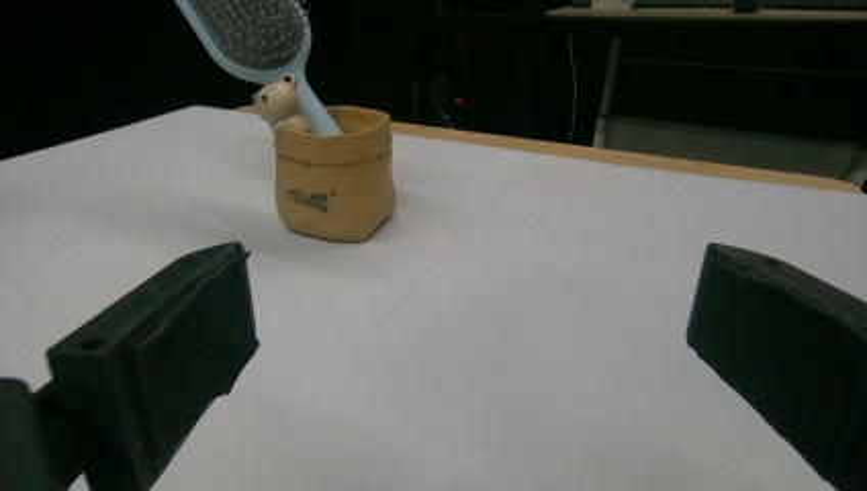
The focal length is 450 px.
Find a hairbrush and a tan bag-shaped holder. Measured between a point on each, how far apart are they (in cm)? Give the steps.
Hairbrush: pixel (254, 35), depth ≈ 28.7 cm
Tan bag-shaped holder: pixel (336, 195), depth ≈ 28.6 cm
Difference across the image ≈ 11.7 cm
Depth difference = 28.7 - 28.6 = 0.1 cm
Straight-line distance = sqrt(difference across the image^2 + depth difference^2) = sqrt(11.7^2 + 0.1^2) = 11.7 cm
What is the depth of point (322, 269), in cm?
28.0
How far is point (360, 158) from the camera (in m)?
0.28
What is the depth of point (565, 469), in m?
0.16
